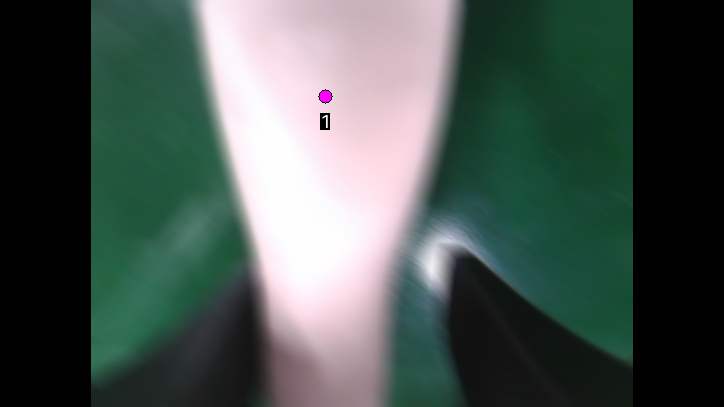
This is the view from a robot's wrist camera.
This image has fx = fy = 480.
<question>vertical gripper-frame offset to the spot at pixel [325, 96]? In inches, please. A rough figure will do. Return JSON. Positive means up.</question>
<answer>{"up_in": 2}</answer>
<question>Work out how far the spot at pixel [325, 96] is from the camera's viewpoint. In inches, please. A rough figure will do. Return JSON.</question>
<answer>{"result_in": 3}</answer>
